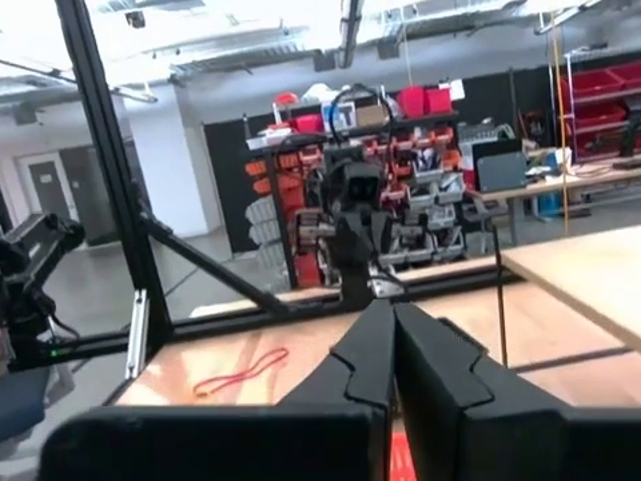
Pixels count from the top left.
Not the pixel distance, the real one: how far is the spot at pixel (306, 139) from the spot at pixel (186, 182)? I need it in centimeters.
178.9 cm
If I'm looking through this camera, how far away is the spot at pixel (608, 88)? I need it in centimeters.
332.2 cm
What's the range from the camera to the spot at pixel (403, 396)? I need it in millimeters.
86 mm
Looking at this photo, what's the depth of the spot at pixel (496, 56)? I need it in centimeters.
346.3 cm
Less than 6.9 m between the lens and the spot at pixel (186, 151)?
yep
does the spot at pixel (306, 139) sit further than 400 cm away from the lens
nope
